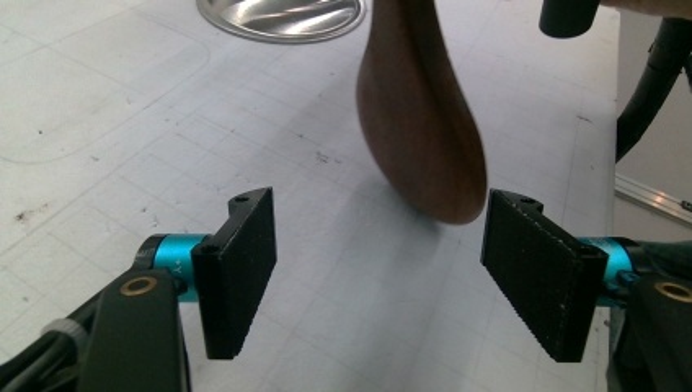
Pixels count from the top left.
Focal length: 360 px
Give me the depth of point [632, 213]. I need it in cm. About 107.4 cm
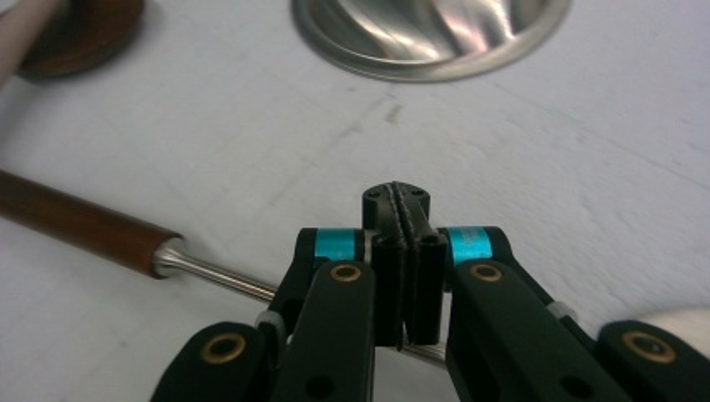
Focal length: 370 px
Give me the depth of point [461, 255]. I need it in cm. About 7.9 cm
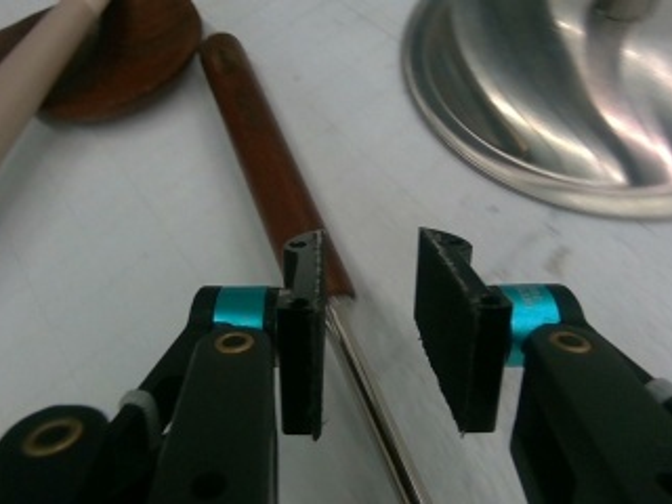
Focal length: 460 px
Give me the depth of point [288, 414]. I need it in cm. About 7.5 cm
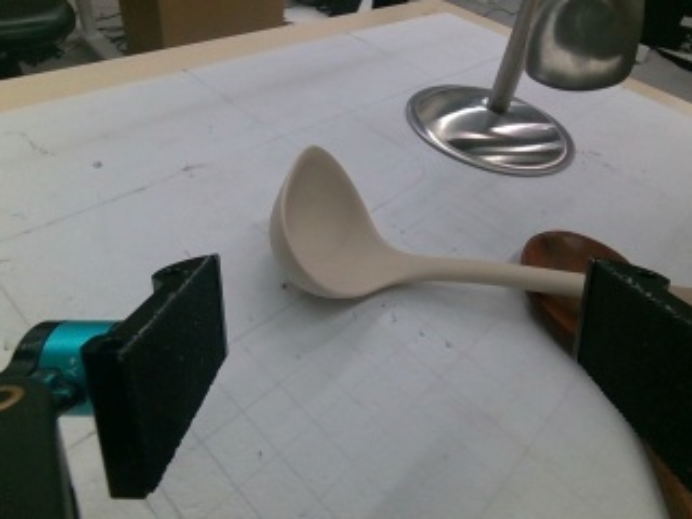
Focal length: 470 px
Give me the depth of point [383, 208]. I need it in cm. About 30.7 cm
